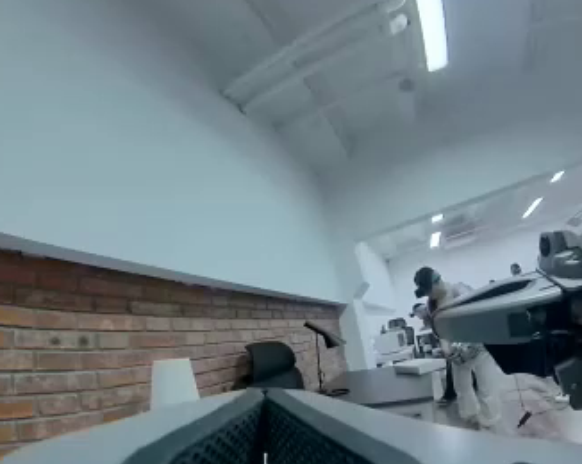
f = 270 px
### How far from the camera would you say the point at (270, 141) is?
roughly 7.4 ft

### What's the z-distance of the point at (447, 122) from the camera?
roughly 9.4 ft

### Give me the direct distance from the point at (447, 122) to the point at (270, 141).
roughly 6.9 ft

